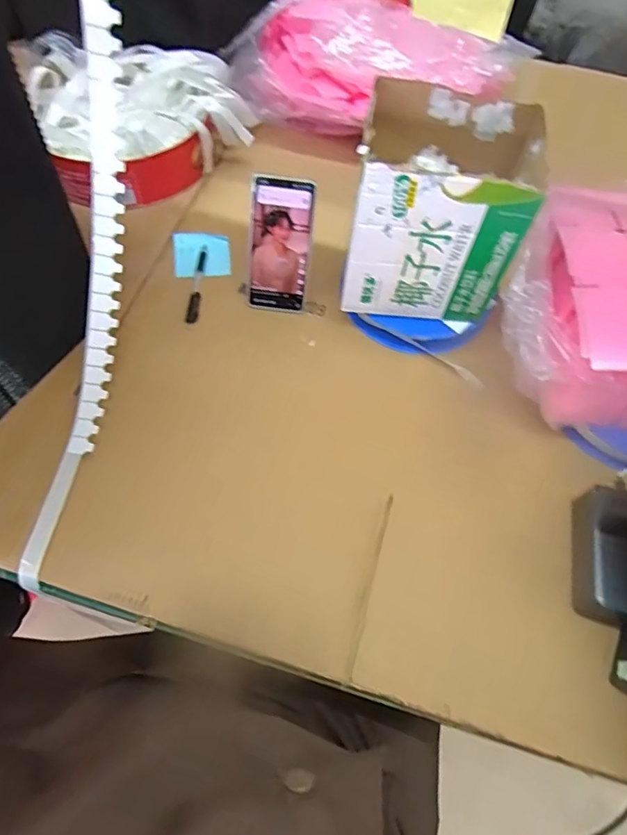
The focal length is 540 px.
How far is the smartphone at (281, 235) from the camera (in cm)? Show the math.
Edge pixels: (284, 178), (275, 309)
True size across the view ≈ 16.5 cm
Size in the image = √((284 − 275)² + (309 − 178)²) = 131 px
Depth = focal length × true size / size in the image = 540 × 16.5 / 131 = 68.0 cm
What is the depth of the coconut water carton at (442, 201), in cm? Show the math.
Edge pixels: (445, 88), (413, 318)
True size across the view ≈ 26.9 cm
Size in the image = √((445 − 413)² + (318 − 88)²) = 232 px
Depth = focal length × true size / size in the image = 540 × 26.9 / 232 = 62.6 cm
